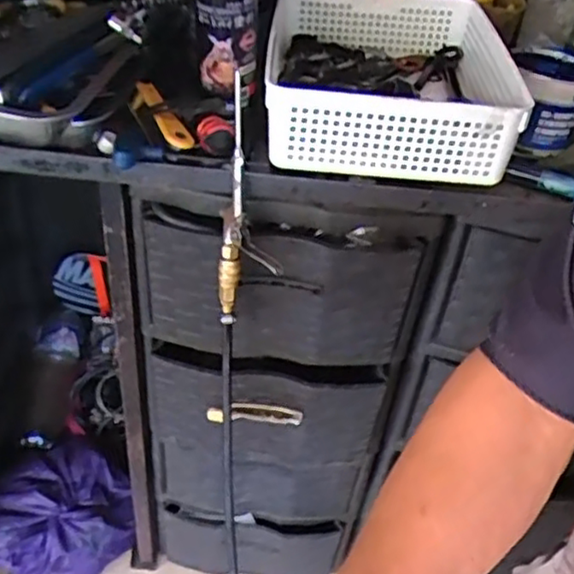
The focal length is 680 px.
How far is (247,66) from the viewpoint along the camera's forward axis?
0.724 metres

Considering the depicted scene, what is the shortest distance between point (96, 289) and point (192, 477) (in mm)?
520

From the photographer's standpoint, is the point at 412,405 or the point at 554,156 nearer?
the point at 554,156

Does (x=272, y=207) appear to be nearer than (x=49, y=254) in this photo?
Yes

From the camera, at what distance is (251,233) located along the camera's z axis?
2.290 ft

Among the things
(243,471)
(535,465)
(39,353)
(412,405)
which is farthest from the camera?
(39,353)

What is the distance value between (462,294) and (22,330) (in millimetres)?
848

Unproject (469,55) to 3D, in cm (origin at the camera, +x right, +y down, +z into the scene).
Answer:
(22.5, -28.6, 82.9)

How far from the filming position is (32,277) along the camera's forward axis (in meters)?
1.213

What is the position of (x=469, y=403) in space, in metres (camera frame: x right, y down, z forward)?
(0.107, 0.068, 0.401)

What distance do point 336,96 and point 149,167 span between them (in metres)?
0.195

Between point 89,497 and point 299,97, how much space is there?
0.883m

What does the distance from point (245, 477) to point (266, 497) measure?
55 millimetres

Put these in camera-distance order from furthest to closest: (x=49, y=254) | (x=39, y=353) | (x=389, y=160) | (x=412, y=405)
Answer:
(x=39, y=353) → (x=49, y=254) → (x=412, y=405) → (x=389, y=160)

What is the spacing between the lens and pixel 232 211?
0.662 metres

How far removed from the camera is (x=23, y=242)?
1093 millimetres

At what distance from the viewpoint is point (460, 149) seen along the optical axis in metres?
0.621

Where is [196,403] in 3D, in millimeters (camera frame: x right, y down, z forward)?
(-115, 148, 866)

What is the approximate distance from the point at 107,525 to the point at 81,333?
0.401 meters

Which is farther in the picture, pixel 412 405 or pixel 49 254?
pixel 49 254

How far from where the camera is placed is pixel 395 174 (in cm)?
64.4

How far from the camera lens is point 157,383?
2.827 feet

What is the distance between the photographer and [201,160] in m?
0.671
